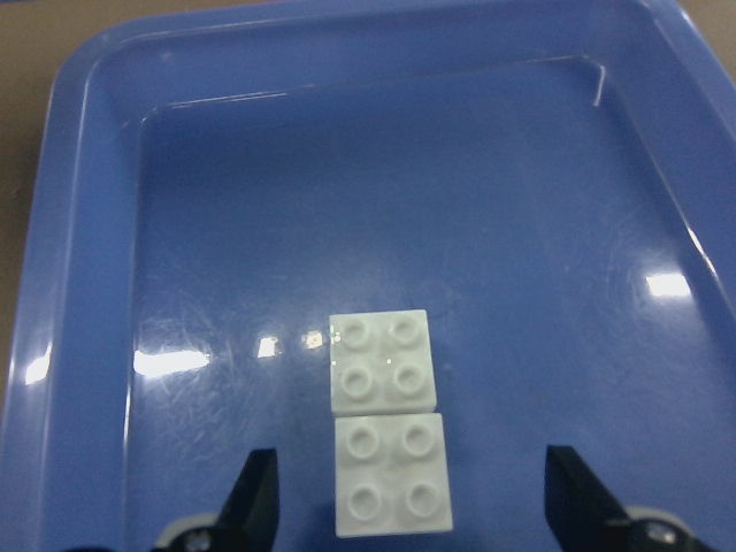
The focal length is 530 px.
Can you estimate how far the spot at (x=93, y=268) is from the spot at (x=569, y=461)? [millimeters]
Roughly 163 mm in a straight line.
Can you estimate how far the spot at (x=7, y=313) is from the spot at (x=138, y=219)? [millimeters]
Roughly 58 mm in a straight line.
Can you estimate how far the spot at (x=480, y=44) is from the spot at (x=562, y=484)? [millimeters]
Roughly 197 mm in a straight line.
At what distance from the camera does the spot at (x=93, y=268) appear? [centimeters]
It's roughly 18.5 cm from the lens.
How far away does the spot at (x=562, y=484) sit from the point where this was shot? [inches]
Roughly 5.3 in.
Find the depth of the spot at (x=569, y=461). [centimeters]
Maybe 13.8 cm.
